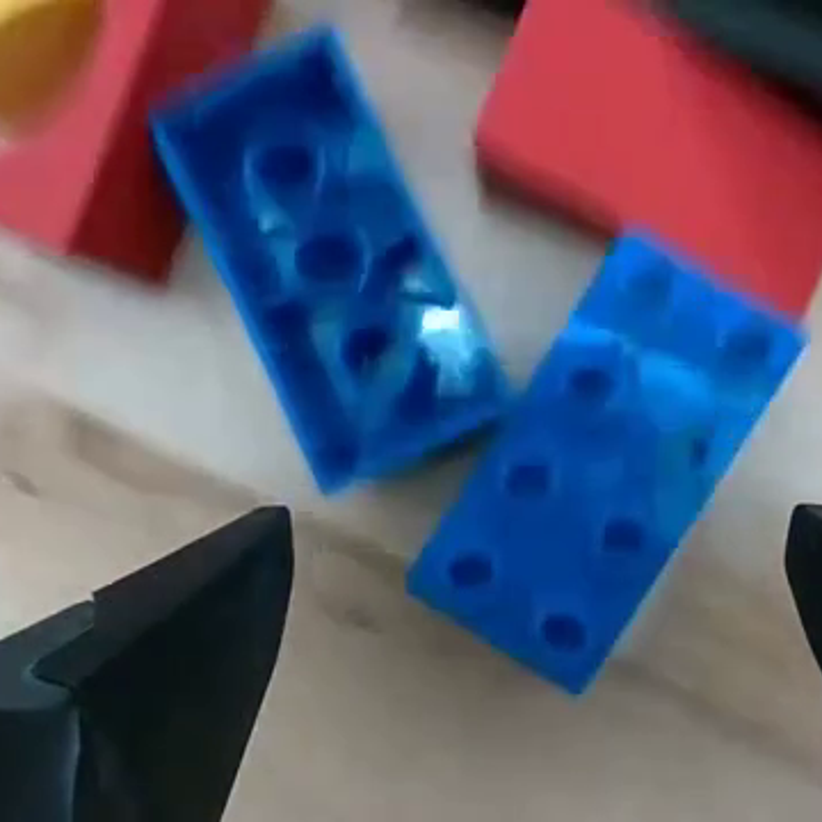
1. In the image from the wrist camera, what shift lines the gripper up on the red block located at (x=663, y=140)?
right: 19 mm and up: 55 mm
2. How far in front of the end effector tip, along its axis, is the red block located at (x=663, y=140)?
roughly 25 mm
